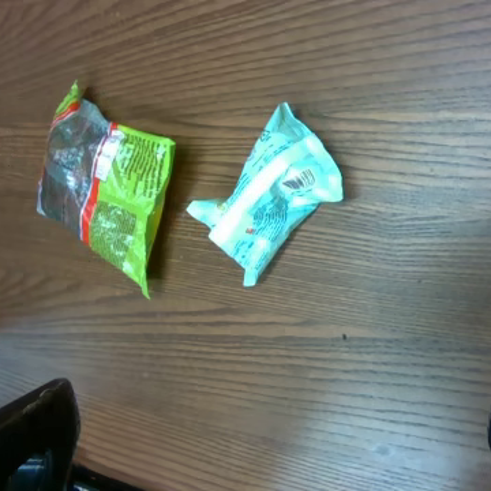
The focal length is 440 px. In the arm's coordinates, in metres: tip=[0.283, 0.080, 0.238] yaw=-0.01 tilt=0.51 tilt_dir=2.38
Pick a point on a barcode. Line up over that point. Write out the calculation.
Barcode: pixel (304, 179)
Where the gripper would land: (409, 263)
Offset right in the picture ≈ -0.072 m
Offset up in the picture ≈ 0.061 m
Picture right, in the arm's axes = (cos(yaw), sin(yaw)) = (cos(-0.01), sin(-0.01)) = (1.000, -0.010)
Picture up, in the arm's axes = (-sin(yaw), cos(yaw)) = (0.010, 1.000)
Move = offset right × picture right + offset up × picture up = -0.072 × (1.000, -0.010) + 0.061 × (0.010, 1.000) = (-0.071, 0.062) m
New position = tip + move = (0.283, 0.080) + (-0.071, 0.062) = (0.212, 0.142) m
Distance to move = √((-0.071)² + 0.062²) = 0.094 m
Lined up before the move (within 0.02 m)? 0.094 ≥ 0.02, so no
